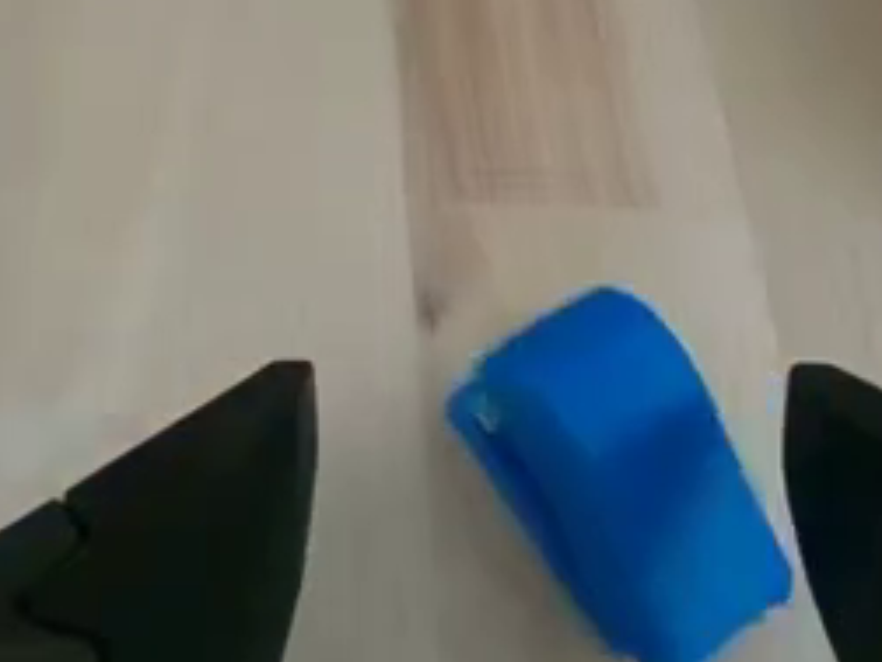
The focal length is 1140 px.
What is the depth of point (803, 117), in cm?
17.7
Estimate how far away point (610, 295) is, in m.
0.132
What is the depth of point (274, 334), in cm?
13.9
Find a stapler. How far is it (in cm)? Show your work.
Location: (617, 492)
Opposite edges: (527, 327), (738, 632)
Span in the image = √((738 − 527)² + (632 − 327)²) = 371 px
Actual span ≈ 4.0 cm
Depth = focal length × actual span / span in the image = 1140 × 4.0 / 371 = 12.3 cm
